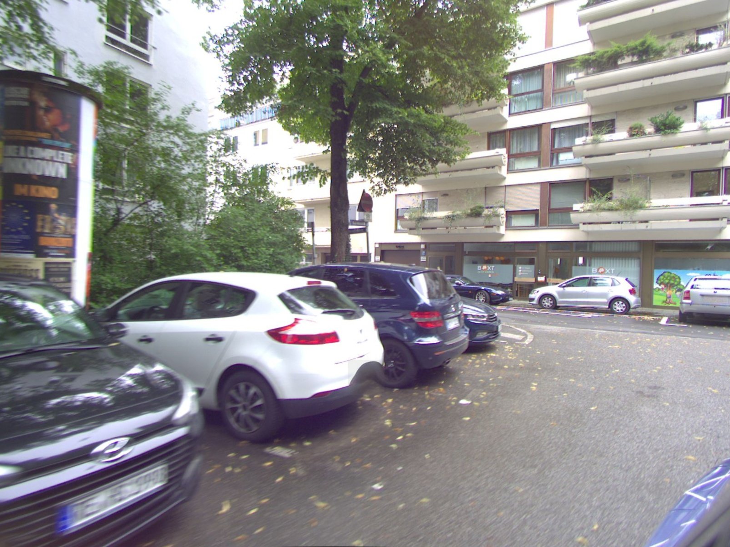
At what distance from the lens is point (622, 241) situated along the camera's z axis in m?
20.6

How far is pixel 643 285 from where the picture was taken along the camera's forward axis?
19990 mm

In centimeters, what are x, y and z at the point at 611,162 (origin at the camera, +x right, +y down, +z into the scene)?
(1061, -462, 2024)

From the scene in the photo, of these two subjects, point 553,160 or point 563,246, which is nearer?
point 553,160

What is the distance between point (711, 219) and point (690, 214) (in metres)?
0.66

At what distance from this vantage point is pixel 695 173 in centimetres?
2178

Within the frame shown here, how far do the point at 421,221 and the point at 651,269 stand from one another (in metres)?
10.2

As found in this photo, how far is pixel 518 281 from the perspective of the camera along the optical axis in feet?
75.4

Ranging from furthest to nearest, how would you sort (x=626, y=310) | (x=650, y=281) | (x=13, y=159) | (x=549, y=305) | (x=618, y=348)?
(x=650, y=281) → (x=549, y=305) → (x=626, y=310) → (x=618, y=348) → (x=13, y=159)

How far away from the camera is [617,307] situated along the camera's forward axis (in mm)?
17311

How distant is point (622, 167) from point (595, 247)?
346 cm

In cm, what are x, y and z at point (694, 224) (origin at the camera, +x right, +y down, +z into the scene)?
(1237, -178, 1788)

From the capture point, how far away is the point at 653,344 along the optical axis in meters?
9.37

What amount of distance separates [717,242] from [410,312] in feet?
74.1

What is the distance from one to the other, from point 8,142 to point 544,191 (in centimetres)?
2110

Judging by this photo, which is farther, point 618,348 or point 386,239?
point 386,239

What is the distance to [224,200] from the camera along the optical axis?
11931mm

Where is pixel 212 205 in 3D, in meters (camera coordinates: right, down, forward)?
(-4.08, -1.74, 11.88)

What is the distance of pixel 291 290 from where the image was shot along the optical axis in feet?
13.7

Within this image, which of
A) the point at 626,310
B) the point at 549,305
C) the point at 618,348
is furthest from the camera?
the point at 549,305

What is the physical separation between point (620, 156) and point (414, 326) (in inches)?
688

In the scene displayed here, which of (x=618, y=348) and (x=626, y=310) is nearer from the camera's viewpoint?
(x=618, y=348)

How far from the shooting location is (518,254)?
75.2ft
